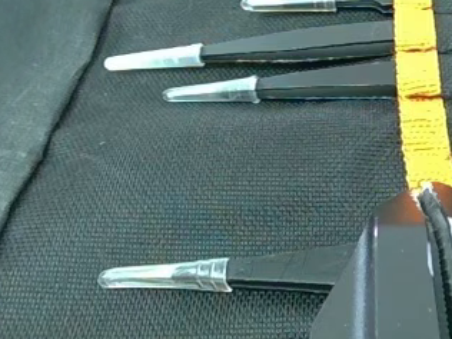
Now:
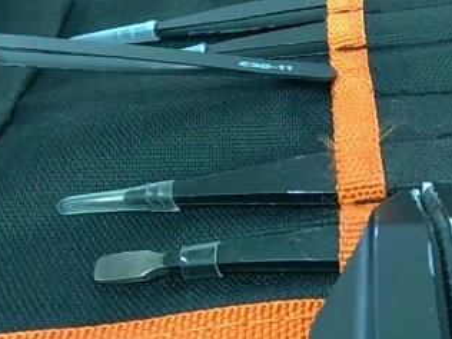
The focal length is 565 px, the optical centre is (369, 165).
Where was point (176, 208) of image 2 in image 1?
[230, 289]
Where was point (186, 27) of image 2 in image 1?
[235, 55]
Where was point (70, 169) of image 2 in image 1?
[111, 233]
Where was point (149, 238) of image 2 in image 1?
[200, 328]
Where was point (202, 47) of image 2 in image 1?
[253, 81]
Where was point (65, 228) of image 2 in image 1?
[106, 304]
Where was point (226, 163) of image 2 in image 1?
[284, 237]
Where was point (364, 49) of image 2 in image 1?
[438, 99]
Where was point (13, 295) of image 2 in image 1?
out of view
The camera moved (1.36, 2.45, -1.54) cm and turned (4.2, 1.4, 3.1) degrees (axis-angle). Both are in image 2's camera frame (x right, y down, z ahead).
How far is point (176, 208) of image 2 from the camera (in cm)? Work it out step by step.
Match in image 1: (230, 289)
Lens distortion: small
Without the rotation = (230, 289) rotated by (-4.2, -1.4, -3.1) degrees = (221, 342)
Parallax in y = 342 − 208 = 134 px
Pixels from centre = 342 − 165 = 177 px
Depth = (focal length × move down − pixels from centre × move ahead) / parallax = (565 × 2.45 − 177 × (-1.54)) / 134 = (1384.25 − (-272.58)) / 134 = 1656.83 / 134 = 12.4 cm
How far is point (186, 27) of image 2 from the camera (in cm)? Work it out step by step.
Match in image 1: (235, 55)
Lens distortion: small
Without the rotation = (235, 55) rotated by (-4.2, -1.4, -3.1) degrees = (217, 105)
Parallax in y = 105 − 27 = 78 px
Pixels from centre = 105 − 165 = -60 px
Depth = (focal length × move down − pixels from centre × move ahead) / parallax = (565 × 2.45 − (-60) × (-1.54)) / 78 = (1384.25 − 92.4) / 78 = 1291.85 / 78 = 16.6 cm
